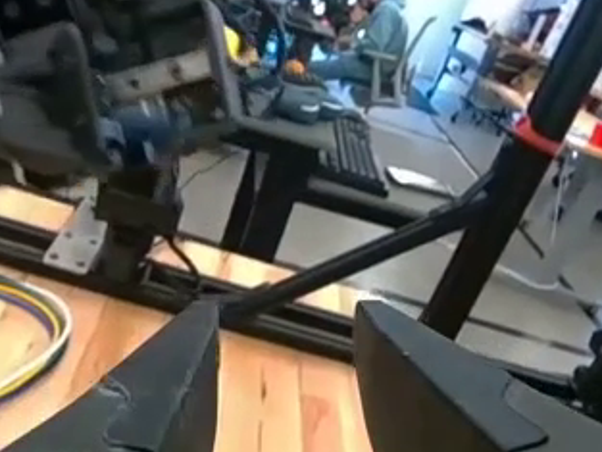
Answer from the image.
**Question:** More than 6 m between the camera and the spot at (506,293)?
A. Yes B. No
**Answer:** B.

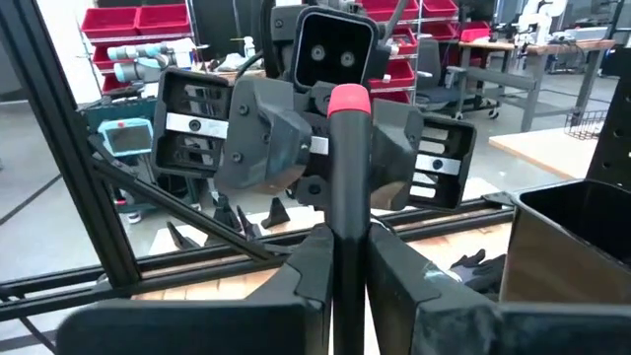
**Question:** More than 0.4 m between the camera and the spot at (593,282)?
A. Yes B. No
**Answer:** B.

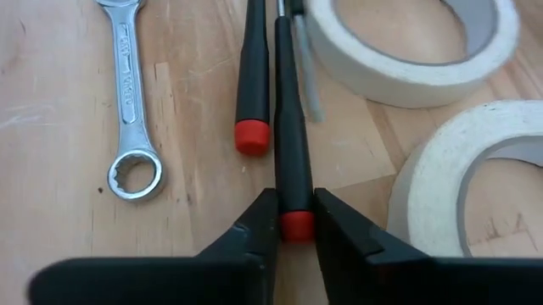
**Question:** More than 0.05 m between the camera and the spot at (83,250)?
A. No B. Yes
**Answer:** B.

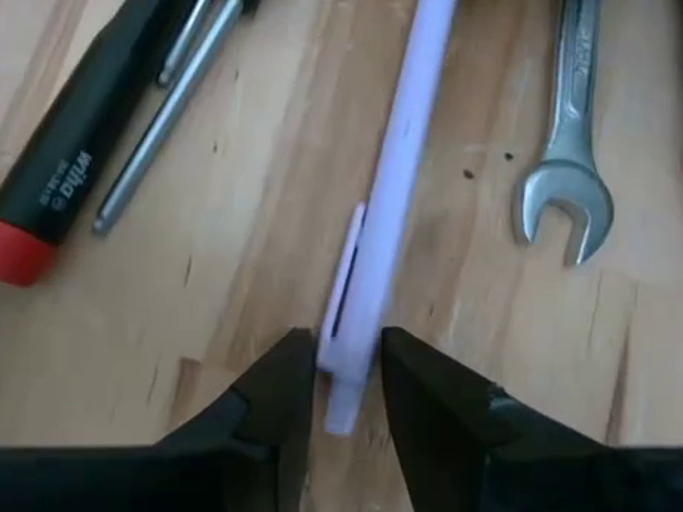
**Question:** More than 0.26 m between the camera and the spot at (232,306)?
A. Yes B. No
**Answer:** B.

